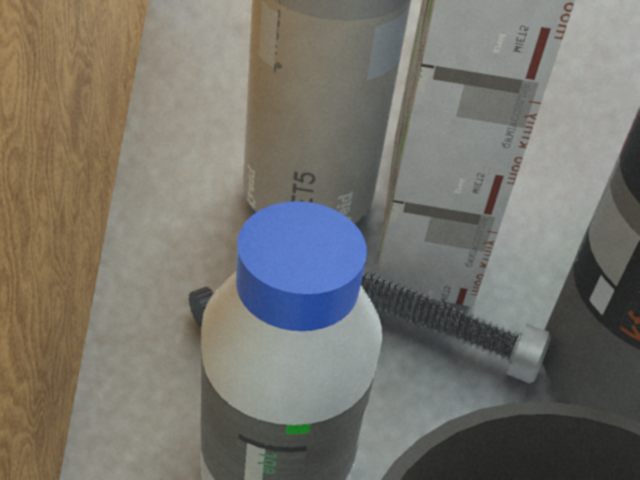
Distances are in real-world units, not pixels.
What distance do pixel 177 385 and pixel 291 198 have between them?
0.270 ft

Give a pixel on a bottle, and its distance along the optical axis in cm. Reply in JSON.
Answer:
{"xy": [288, 350], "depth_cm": 20.9}

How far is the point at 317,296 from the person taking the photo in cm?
19.9

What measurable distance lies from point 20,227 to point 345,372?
0.271 ft

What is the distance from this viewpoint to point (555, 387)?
0.307 metres

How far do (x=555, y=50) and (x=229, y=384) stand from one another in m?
0.129

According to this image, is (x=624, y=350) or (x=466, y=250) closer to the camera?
(x=624, y=350)

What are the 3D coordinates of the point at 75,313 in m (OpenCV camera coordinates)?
(-0.076, 0.023, 0.281)

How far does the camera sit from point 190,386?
0.963 feet

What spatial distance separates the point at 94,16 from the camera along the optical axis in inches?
11.54

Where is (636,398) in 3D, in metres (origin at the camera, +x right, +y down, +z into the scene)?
(0.100, 0.050, 0.284)

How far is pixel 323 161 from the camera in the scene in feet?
1.045

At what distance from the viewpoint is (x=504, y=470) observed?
0.659ft

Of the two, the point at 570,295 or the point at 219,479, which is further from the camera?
the point at 570,295

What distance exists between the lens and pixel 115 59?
346mm

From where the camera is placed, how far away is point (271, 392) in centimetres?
21.2

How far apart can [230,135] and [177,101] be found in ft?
0.108

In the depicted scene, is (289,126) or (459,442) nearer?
(459,442)
